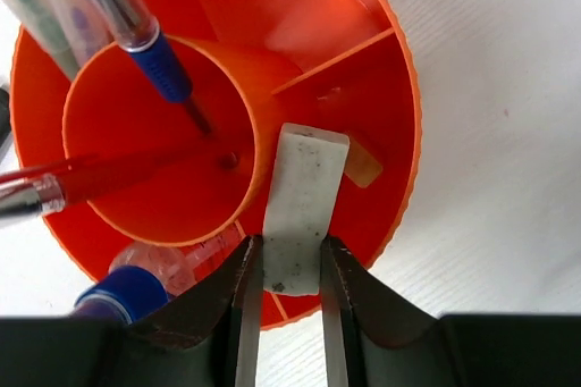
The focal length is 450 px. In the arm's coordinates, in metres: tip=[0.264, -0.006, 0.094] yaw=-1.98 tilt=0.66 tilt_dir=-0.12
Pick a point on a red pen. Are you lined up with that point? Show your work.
Red pen: at (23, 196)
Going straight down, the gripper lands at: (291, 245)
Offset right in the image ≈ -0.056 m
Offset up in the image ≈ 0.026 m
Image right, in the arm's axes = (cos(yaw), sin(yaw)) = (cos(-1.98), sin(-1.98)) = (-0.398, -0.917)
Image up, in the arm's axes = (-sin(yaw), cos(yaw)) = (0.917, -0.398)
Move = offset right × image right + offset up × image up = -0.056 × (-0.398, -0.917) + 0.026 × (0.917, -0.398) = (0.046, 0.041) m
Goal = tip + move = (0.264, -0.006) + (0.046, 0.041) = (0.310, 0.035) m
Distance to move = √(0.046² + 0.041²) = 0.062 m
Lined up (within 0.02 m)? 0.062 ≥ 0.02, so no
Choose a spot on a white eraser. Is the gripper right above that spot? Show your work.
White eraser: at (301, 202)
Going straight down, the gripper lands at: (291, 245)
Offset right in the image ≈ 0.005 m
Offset up in the image ≈ 0.016 m
Image right, in the arm's axes = (cos(yaw), sin(yaw)) = (cos(-1.98), sin(-1.98)) = (-0.398, -0.917)
Image up, in the arm's axes = (-sin(yaw), cos(yaw)) = (0.917, -0.398)
Move = offset right × image right + offset up × image up = 0.005 × (-0.398, -0.917) + 0.016 × (0.917, -0.398) = (0.013, -0.011) m
Goal = tip + move = (0.264, -0.006) + (0.013, -0.011) = (0.277, -0.017) m
Distance to move = √(0.013² + (-0.011)²) = 0.017 m
Lined up (within 0.02 m)? 0.017 < 0.02, so yes
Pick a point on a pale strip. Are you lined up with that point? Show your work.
Pale strip: at (362, 165)
Going straight down, the gripper lands at: (291, 245)
Offset right in the image ≈ 0.018 m
Offset up in the image ≈ 0.014 m
Image right, in the arm's axes = (cos(yaw), sin(yaw)) = (cos(-1.98), sin(-1.98)) = (-0.398, -0.917)
Image up, in the arm's axes = (-sin(yaw), cos(yaw)) = (0.917, -0.398)
Move = offset right × image right + offset up × image up = 0.018 × (-0.398, -0.917) + 0.014 × (0.917, -0.398) = (0.006, -0.022) m
Goal = tip + move = (0.264, -0.006) + (0.006, -0.022) = (0.270, -0.028) m
Distance to move = √(0.006² + (-0.022)²) = 0.023 m
Lined up (within 0.02 m)? 0.023 ≥ 0.02, so no
